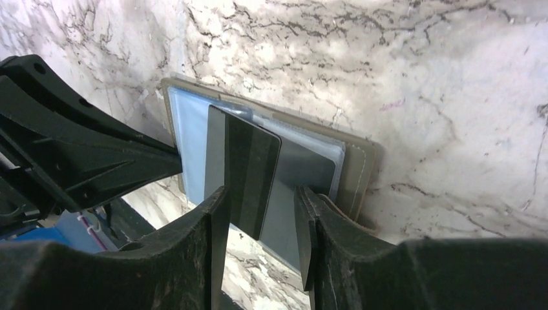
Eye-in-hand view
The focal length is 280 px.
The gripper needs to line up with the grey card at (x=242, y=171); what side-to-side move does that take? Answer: 0.6 inches to the left
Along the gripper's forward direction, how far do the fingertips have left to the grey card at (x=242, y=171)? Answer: 1.1 inches
